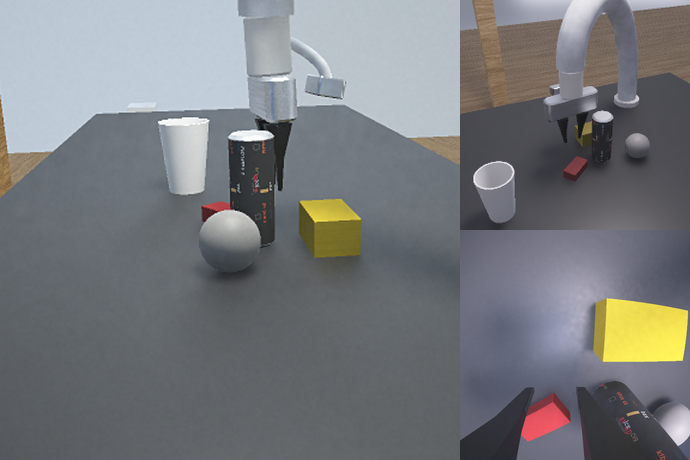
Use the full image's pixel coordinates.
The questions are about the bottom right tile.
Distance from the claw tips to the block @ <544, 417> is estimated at 6.2 centimeters.
